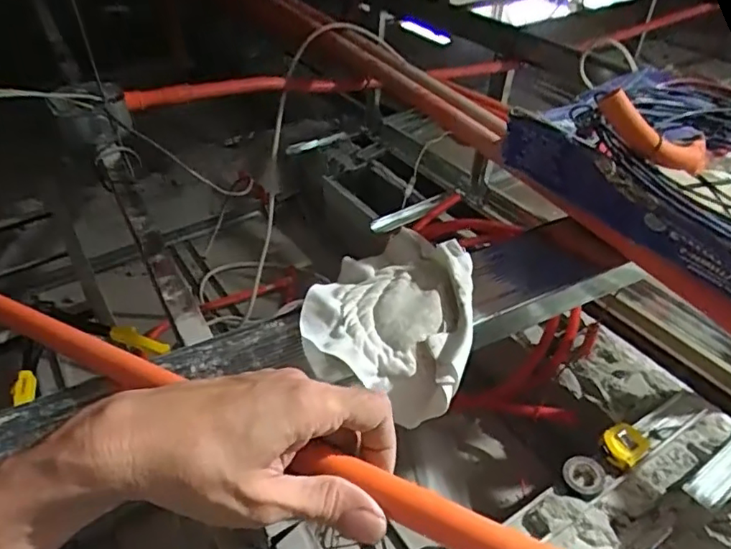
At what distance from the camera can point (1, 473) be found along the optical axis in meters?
0.237

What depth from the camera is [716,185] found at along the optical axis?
1.819 ft

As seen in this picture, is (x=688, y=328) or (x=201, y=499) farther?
(x=688, y=328)

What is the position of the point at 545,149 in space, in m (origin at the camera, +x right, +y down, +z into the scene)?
(0.162, -0.113, 0.497)

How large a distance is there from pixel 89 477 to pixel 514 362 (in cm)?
98.2

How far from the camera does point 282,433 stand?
9.96 inches

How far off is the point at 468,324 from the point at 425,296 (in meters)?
0.045

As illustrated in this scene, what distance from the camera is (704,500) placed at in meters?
0.827

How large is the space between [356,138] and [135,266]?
0.838m

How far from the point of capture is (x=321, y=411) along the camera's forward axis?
0.264 m

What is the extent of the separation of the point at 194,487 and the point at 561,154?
40.0 cm

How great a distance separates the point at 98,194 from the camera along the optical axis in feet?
5.044

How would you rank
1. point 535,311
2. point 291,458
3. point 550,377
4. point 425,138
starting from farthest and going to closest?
1. point 425,138
2. point 550,377
3. point 535,311
4. point 291,458

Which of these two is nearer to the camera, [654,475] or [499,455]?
[654,475]

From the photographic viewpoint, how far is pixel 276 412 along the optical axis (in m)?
0.254

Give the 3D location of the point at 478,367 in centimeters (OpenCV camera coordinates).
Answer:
(23.0, 18.9, 112.0)

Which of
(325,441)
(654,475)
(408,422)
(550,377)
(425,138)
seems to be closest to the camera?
(325,441)

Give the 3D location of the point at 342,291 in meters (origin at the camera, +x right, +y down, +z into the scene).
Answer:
(-0.019, 0.014, 0.445)

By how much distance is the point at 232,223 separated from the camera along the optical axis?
183.1 cm

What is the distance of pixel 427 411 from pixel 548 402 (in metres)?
0.792

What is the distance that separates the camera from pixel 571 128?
1.759ft

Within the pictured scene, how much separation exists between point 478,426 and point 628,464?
32.6cm

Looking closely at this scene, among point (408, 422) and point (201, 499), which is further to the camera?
point (408, 422)
